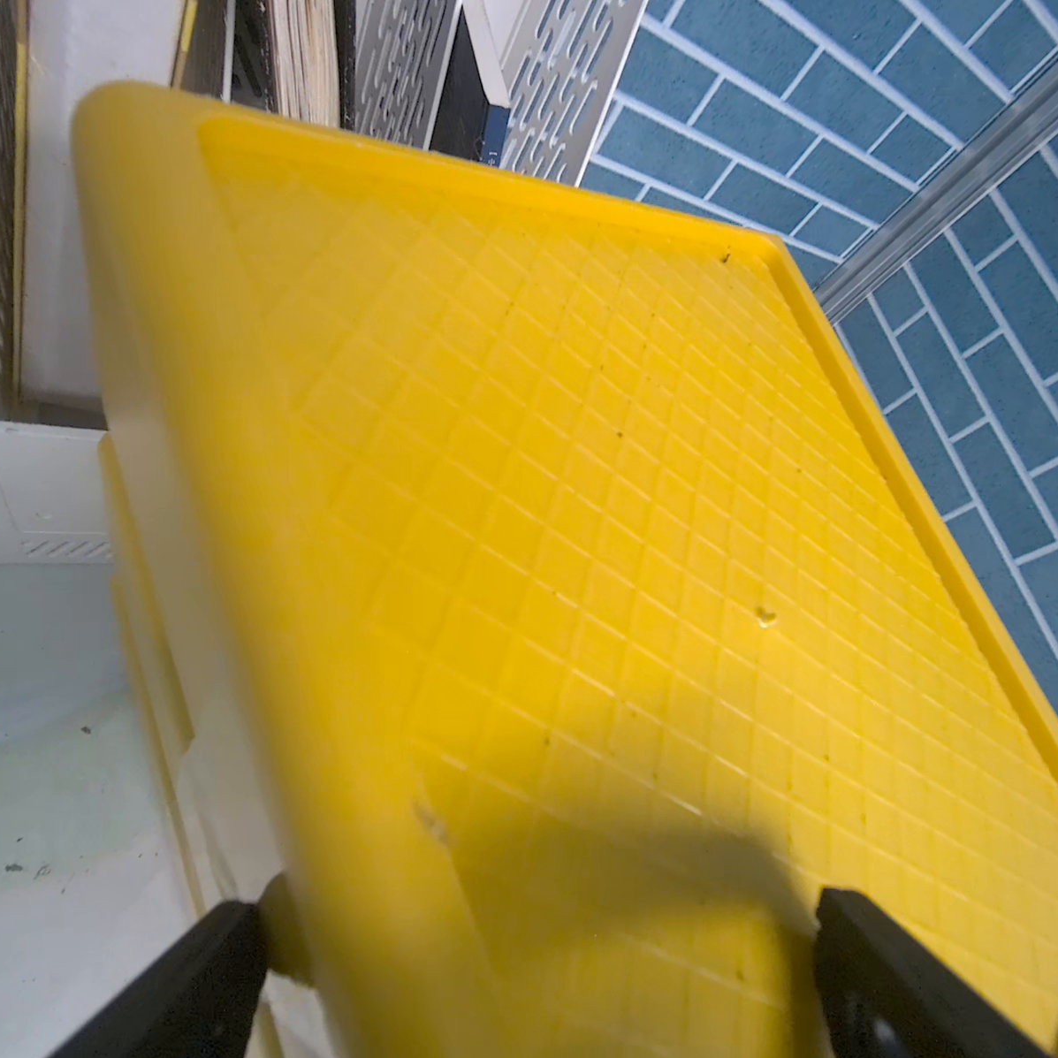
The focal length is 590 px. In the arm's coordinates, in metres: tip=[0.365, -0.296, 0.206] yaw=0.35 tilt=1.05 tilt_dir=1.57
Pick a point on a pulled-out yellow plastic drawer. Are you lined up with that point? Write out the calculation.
Pulled-out yellow plastic drawer: pixel (581, 668)
Going straight down, the gripper lands at: (535, 905)
Gap right in the picture ≈ -0.003 m
Gap up in the picture ≈ 0.030 m
Picture right, in the arm's axes = (cos(yaw), sin(yaw)) = (cos(0.35), sin(0.35)) = (0.939, 0.343)
Picture up, in the arm's axes = (-sin(yaw), cos(yaw)) = (-0.343, 0.939)
Move = gap right · picture right + gap up · picture up = -0.003 · (0.939, 0.343) + 0.030 · (-0.343, 0.939) = (-0.013, 0.027) m
Goal = tip + move = (0.365, -0.296) + (-0.013, 0.027) = (0.352, -0.269) m
Distance to move = √((-0.013)² + 0.027²) = 0.030 m
Lined up (within 0.02 m)? 0.030 ≥ 0.02, so no
